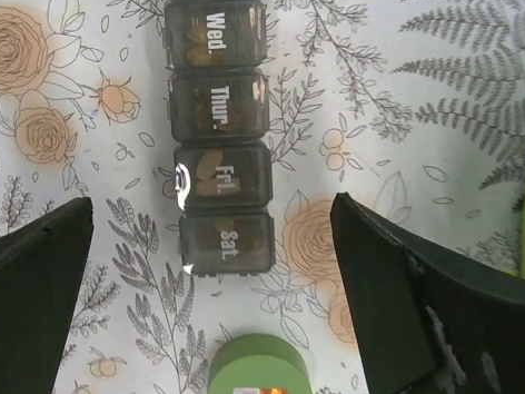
**Fingertips to the green bottle cap near <256, 363>: how far?
(A) 184 millimetres (B) 94 millimetres**
(B)

